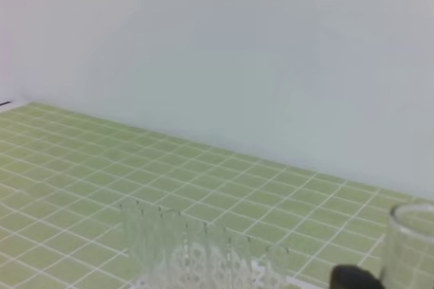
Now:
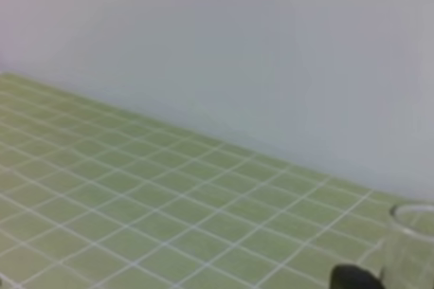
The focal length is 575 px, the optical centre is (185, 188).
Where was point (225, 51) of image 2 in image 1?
[209, 80]
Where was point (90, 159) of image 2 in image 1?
[116, 163]
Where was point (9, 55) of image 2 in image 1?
[33, 87]
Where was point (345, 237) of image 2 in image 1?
[300, 203]
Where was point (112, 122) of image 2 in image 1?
[126, 136]
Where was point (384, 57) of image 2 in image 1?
[320, 81]
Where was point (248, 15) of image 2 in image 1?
[225, 54]
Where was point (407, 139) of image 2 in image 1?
[340, 136]
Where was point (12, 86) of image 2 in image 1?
[40, 112]
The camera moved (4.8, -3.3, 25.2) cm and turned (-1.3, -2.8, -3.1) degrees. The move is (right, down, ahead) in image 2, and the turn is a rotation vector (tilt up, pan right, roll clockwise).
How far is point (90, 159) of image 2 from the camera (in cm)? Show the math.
In image 1: (116, 163)
Lens distortion: small
Corrected for the turn = (116, 163) rotated by (1.3, 2.8, 3.1) degrees = (146, 147)
Parallax in x = 146 − 90 = 56 px
Pixels from centre = 146 − 185 = -39 px
Depth = (focal length × move right − pixels from centre × move ahead) ÷ parallax = (575 × 4.8 − (-39) × 25.2) ÷ 56 = (2760 − (-982.8)) ÷ 56 = 3742.8 ÷ 56 = 66.8 cm
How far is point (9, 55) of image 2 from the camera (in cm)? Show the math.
In image 1: (33, 87)
Lens distortion: small
Corrected for the turn = (33, 87) rotated by (1.3, 2.8, 3.1) degrees = (68, 67)
Parallax in x = 68 − 9 = 59 px
Pixels from centre = 68 − 185 = -117 px
Depth = (focal length × move right − pixels from centre × move ahead) ÷ parallax = (575 × 4.8 − (-117) × 25.2) ÷ 59 = (2760 − (-2948.4)) ÷ 59 = 5708.4 ÷ 59 = 96.8 cm
